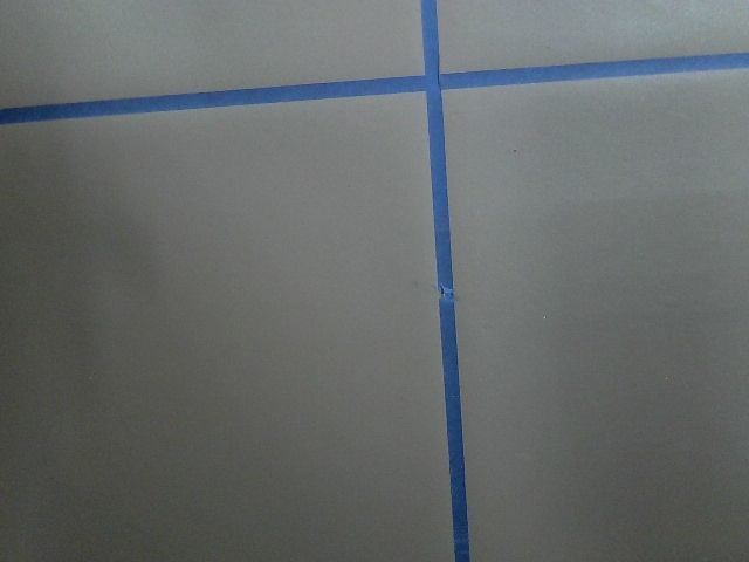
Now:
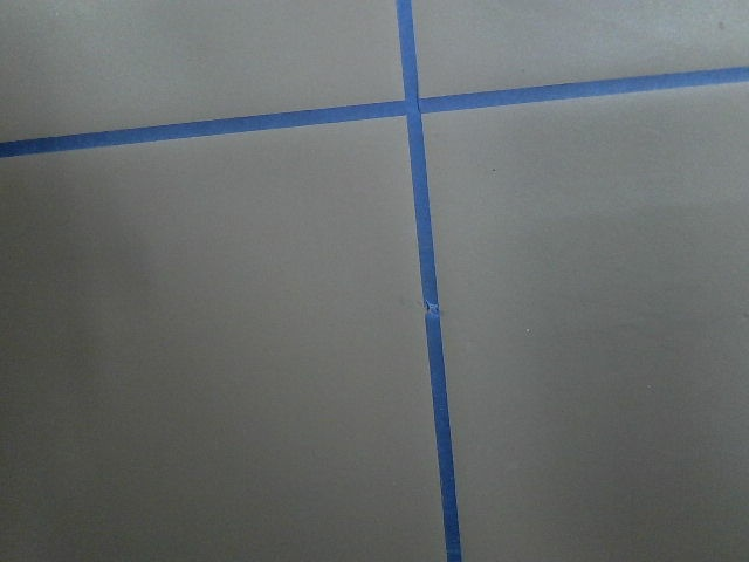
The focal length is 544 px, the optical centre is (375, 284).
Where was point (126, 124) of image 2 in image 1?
[134, 93]
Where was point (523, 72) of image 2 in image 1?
[549, 49]
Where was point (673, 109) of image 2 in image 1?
[702, 93]
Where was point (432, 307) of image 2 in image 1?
[447, 291]
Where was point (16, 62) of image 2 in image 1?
[19, 24]
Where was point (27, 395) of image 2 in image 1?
[26, 371]
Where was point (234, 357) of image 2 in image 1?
[241, 338]
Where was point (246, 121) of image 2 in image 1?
[258, 92]
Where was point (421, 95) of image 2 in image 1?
[442, 70]
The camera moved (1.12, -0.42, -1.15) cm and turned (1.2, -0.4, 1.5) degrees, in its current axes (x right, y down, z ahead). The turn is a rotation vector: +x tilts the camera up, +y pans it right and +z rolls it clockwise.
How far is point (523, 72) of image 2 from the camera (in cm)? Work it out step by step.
Match in image 1: (549, 49)
Lens distortion: small
Without the rotation = (549, 49) rotated by (-1.2, 0.4, -1.5) degrees = (546, 57)
Shift in x = 546 - 523 = 23 px
Pixels from centre = 546 - 375 = 171 px
Depth = (focal length * move right - pixels from centre * move ahead) / shift = (544 * 1.12 - 171 * (-1.15)) / 23 = (609.28 - (-196.65)) / 23 = 805.93 / 23 = 35.0 cm
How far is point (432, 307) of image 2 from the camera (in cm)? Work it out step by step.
Match in image 1: (447, 291)
Lens distortion: small
Without the rotation = (447, 291) rotated by (-1.2, 0.4, -1.5) degrees = (451, 300)
Shift in x = 451 - 432 = 19 px
Pixels from centre = 451 - 375 = 76 px
Depth = (focal length * move right - pixels from centre * move ahead) / shift = (544 * 1.12 - 76 * (-1.15)) / 19 = (609.28 - (-87.4)) / 19 = 696.68 / 19 = 36.7 cm
